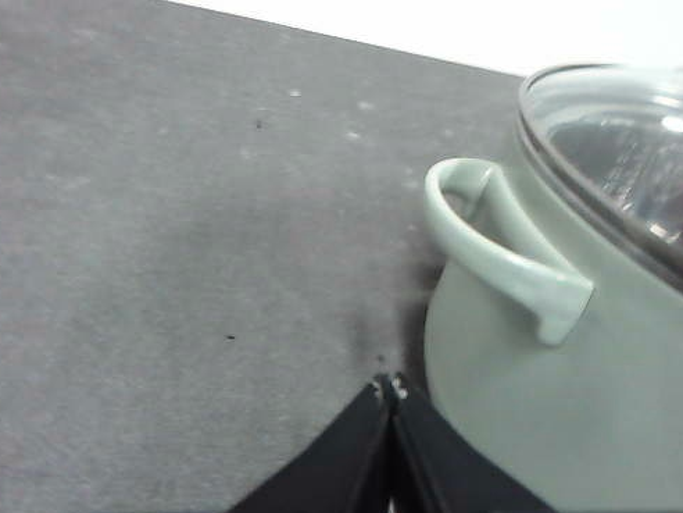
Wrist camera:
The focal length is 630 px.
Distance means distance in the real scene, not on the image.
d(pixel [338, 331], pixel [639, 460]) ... 17 cm
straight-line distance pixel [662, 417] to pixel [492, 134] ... 46 cm
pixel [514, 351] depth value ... 21 cm
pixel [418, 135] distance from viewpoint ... 55 cm
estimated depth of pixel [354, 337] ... 32 cm
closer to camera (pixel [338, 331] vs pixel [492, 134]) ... pixel [338, 331]
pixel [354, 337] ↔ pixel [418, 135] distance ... 28 cm
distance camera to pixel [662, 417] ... 16 cm
